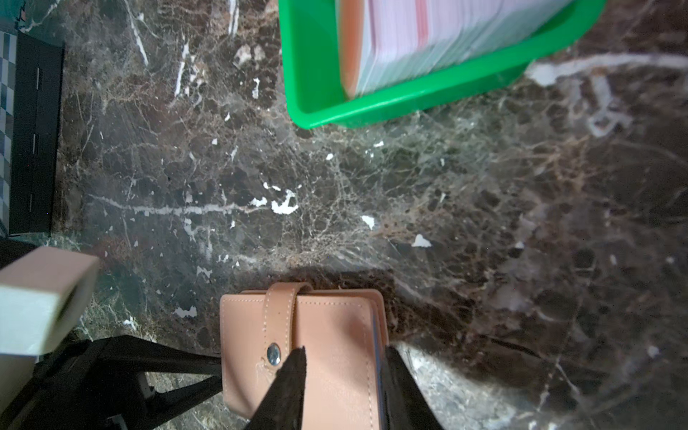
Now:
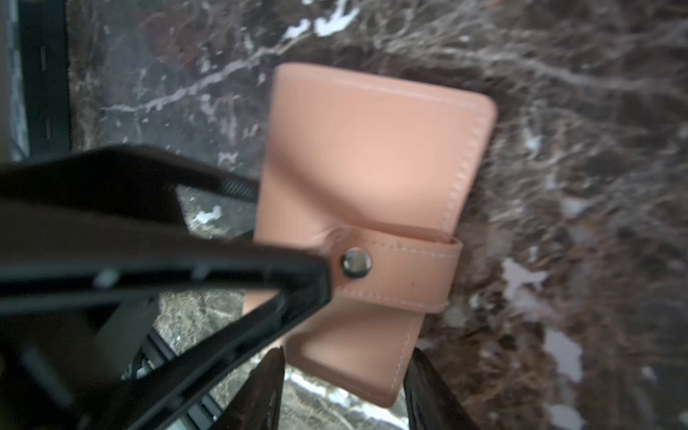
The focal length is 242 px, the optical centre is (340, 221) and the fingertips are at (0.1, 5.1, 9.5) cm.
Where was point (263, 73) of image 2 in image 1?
[234, 221]
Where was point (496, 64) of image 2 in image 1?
[374, 270]
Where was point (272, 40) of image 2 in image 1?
[241, 201]
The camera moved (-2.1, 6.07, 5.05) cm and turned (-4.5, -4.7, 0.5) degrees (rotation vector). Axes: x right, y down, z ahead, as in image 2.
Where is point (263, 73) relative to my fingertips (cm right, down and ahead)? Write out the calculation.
Same point in image 1: (234, 221)
Lens distortion: small
Corrected for the turn = (234, 221) rotated by (4.5, 4.7, -0.5) degrees = (257, 203)
Parallax in y = 203 - 73 = 130 px
Pixels from centre = 203 - 221 = -18 px
Depth = (focal length × move down - pixels from centre × move ahead) / parallax = (242 × 6.07 - (-18) × 5.05) / 130 = (1468.94 - (-90.9)) / 130 = 1559.84 / 130 = 12.0 cm
Right of the camera ≈ -3.8 cm
Down from the camera ≈ -6.9 cm
From the fingertips = (right, down, depth) - fingertips = (-3.8, -6.9, 12.0) - (0.1, 5.1, 9.5) = (-3.9, -12.0, 2.5) cm
Between the fingers? no
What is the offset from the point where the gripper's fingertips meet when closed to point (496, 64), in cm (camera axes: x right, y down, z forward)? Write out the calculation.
Same point in image 1: (374, 270)
Lens distortion: small, but non-square pixels can throw off triangulation
Depth by eye ≈ 7.7 cm
Right of the camera ≈ 5.0 cm
Down from the camera ≈ -4.7 cm
From the fingertips = (right, down, depth) - fingertips = (5.0, -4.7, 7.7) - (0.1, 5.1, 9.5) = (4.9, -9.8, -1.8) cm
Between the fingers? no
